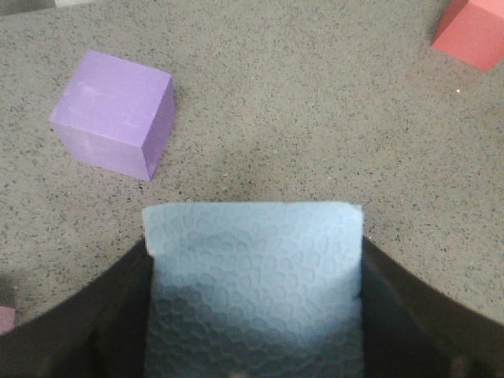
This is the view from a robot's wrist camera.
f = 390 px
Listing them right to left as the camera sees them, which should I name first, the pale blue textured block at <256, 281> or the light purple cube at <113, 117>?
the pale blue textured block
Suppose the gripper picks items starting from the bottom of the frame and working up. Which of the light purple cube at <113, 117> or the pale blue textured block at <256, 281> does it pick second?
the light purple cube
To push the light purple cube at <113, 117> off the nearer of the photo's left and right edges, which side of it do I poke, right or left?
right
